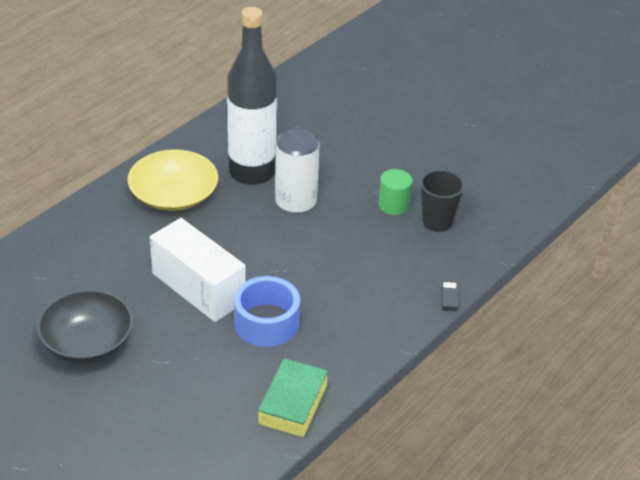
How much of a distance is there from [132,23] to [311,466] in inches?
71.60

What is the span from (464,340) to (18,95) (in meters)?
1.547

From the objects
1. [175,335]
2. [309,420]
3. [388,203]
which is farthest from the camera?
[388,203]

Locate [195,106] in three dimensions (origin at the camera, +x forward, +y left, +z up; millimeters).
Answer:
(3734, 363, 389)

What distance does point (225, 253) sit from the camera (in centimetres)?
184.0

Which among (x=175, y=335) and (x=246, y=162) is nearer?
(x=175, y=335)

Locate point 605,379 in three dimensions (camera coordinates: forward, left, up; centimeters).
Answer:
(300.0, -66.8, -32.7)

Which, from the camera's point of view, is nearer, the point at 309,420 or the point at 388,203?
the point at 309,420

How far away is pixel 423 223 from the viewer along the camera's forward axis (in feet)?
6.603

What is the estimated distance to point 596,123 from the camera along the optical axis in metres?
2.227

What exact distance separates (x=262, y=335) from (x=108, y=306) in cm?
22.7

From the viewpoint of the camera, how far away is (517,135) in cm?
219.4

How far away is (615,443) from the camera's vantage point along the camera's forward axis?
9.382 ft

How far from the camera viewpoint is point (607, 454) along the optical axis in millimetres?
2836

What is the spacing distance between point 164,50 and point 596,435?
1.841m

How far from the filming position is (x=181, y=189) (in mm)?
2051

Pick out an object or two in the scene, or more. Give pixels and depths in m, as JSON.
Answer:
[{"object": "box", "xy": [196, 268], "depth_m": 1.815}, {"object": "cylinder", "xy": [395, 191], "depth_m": 1.998}]

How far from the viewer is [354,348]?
181.3 centimetres
